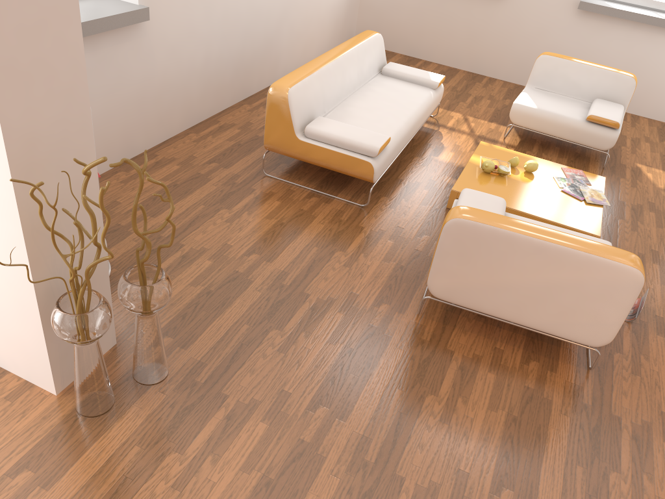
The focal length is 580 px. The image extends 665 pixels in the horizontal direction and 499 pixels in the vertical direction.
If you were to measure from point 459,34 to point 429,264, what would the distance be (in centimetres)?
427

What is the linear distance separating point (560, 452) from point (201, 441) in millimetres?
1493

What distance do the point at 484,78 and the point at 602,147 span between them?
221 cm

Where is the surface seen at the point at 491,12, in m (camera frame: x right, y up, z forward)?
(1.78, 2.66, 6.47)

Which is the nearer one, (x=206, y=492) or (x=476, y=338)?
(x=206, y=492)

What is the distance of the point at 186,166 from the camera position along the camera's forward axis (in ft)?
13.3

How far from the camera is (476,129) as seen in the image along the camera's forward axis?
5367 millimetres

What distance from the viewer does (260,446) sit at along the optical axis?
89.4 inches

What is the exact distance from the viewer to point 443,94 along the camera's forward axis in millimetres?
6063

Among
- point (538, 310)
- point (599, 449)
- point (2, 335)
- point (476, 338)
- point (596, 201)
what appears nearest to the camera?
point (2, 335)

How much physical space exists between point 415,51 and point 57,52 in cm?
585

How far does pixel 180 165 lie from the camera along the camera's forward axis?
159 inches

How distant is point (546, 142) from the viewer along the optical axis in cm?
533

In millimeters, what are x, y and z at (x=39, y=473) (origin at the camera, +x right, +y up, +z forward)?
(-1044, -801, 2056)

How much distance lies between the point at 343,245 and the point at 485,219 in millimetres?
1072

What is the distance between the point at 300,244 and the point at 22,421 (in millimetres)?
1728

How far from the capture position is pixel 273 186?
3.98m

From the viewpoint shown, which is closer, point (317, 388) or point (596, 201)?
point (317, 388)

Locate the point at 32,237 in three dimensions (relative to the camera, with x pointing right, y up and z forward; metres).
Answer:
(-1.01, 0.04, 1.93)

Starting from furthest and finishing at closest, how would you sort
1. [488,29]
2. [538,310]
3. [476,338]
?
[488,29], [476,338], [538,310]

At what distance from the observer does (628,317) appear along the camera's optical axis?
10.7 ft

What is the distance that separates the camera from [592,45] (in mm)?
6221

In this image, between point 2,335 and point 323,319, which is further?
point 323,319
